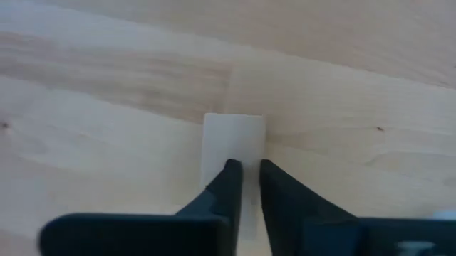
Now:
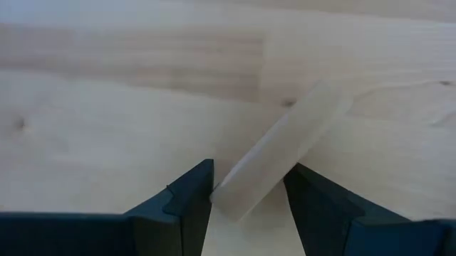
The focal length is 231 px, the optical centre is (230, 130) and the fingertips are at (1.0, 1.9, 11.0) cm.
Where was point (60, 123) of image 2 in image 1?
[42, 128]
